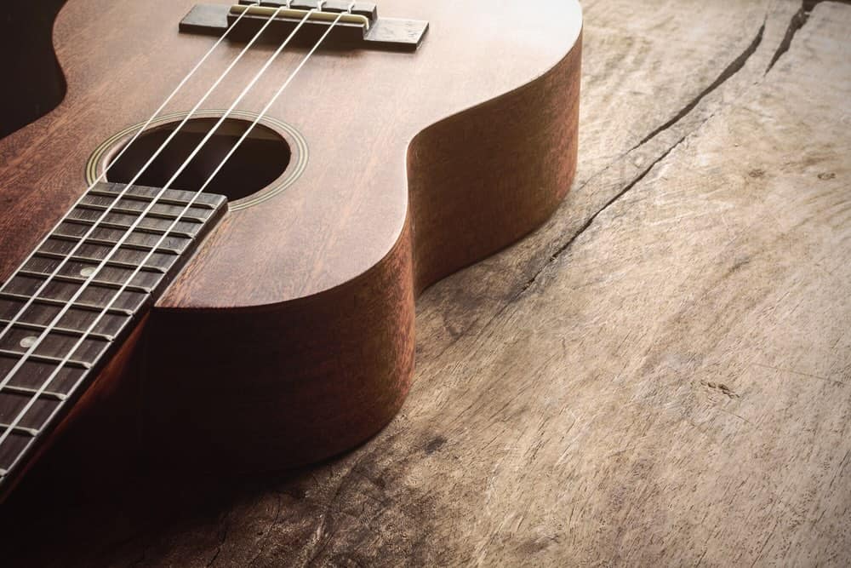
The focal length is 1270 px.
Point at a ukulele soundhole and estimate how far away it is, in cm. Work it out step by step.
Position in the image: (228, 180)
Endpoints: (105, 158), (291, 157)
Apparent size = √((291 - 105)² + (158 - 157)²) = 186 px
True size ≈ 6.7 cm
Distance = focal length · true size / apparent size = 1270 · 6.7 / 186 = 45.7 cm
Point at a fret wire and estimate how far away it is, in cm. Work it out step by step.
Position in the image: (82, 280)
Endpoints: (19, 272), (151, 290)
Apparent size = √((151 - 19)² + (290 - 272)²) = 133 px
True size ≈ 3.9 cm
Distance = focal length · true size / apparent size = 1270 · 3.9 / 133 = 37.2 cm
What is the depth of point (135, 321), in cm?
36.2
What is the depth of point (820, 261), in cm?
48.8
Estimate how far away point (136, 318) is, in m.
0.36
